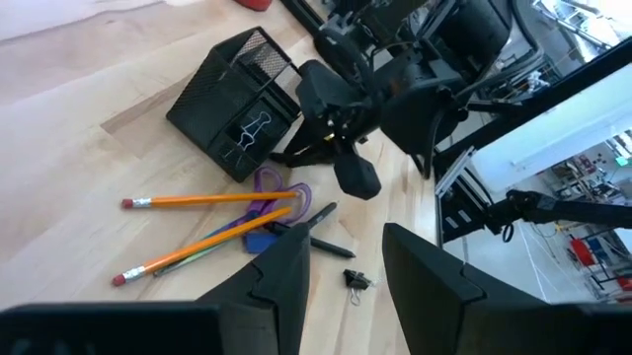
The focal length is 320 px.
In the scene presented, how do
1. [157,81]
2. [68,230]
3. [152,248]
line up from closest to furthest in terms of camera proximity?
[68,230], [152,248], [157,81]

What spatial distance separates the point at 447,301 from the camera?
0.064 m

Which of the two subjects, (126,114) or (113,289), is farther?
(126,114)

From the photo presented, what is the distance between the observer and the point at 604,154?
375.3 cm

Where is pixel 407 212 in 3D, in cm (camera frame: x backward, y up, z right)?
(-55.2, -5.5, 15.2)

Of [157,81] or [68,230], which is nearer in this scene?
[68,230]

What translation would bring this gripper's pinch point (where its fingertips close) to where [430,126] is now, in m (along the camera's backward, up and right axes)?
(-0.150, 0.063, 0.080)

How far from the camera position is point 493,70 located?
0.866 ft

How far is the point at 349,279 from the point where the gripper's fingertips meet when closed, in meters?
0.252

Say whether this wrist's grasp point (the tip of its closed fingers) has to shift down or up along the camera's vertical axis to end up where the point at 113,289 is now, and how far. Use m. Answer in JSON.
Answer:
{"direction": "down", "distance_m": 0.053}

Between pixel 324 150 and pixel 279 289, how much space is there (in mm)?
268

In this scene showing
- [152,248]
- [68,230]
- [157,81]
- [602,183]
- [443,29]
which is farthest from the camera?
[602,183]

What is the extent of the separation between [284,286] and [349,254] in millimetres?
302

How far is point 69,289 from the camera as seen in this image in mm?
195

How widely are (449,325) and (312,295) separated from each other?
10.17 inches

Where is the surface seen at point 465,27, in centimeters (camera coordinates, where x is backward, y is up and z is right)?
(-25.9, 12.6, 12.0)

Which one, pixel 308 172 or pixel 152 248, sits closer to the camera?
pixel 152 248

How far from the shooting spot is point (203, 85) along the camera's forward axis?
0.942ft

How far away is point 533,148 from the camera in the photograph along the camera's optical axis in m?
3.476

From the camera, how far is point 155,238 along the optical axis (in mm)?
240

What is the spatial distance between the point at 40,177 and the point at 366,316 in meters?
0.305

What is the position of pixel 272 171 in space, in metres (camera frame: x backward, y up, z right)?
(-0.350, 0.010, -0.051)

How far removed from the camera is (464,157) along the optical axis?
77.7 centimetres

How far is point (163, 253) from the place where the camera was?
0.239 m

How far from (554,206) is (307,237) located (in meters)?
0.816

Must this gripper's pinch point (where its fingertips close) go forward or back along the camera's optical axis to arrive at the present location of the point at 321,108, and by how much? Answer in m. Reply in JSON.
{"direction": "forward", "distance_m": 0.172}

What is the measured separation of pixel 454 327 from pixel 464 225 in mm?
901
